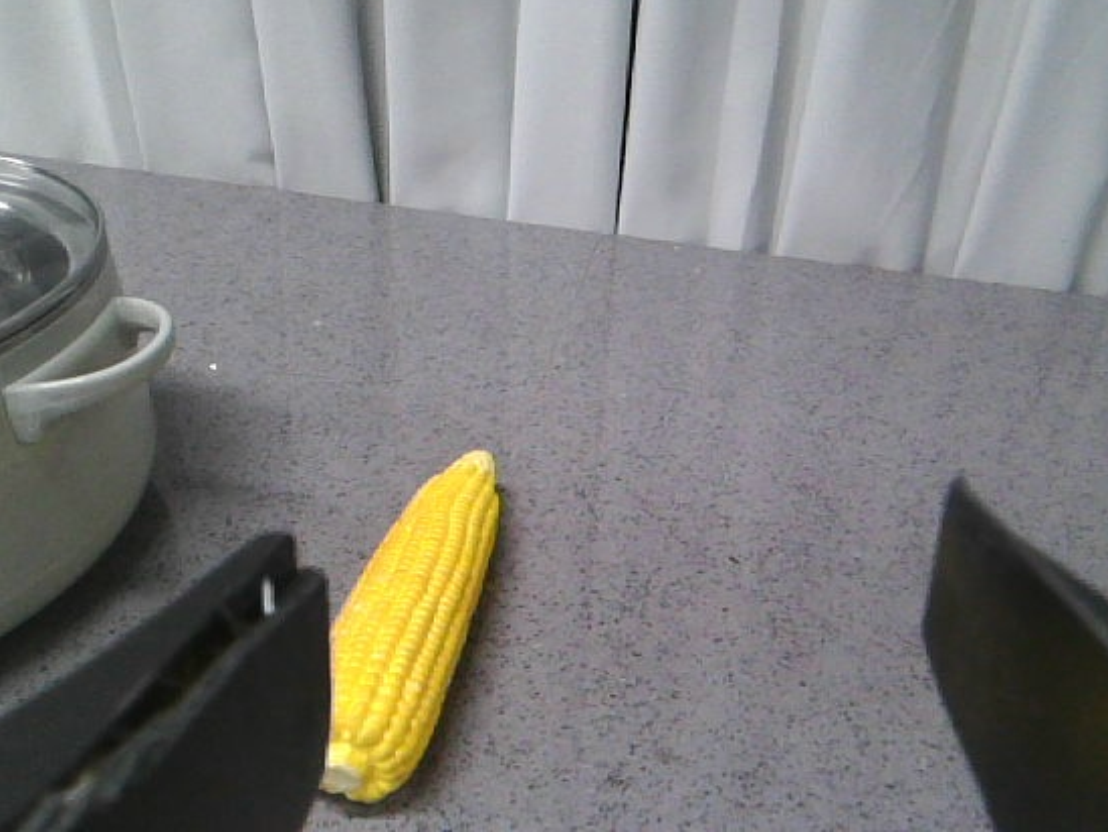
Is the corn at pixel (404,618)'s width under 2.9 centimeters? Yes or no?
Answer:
no
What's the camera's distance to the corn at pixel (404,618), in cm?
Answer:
37.5 centimeters
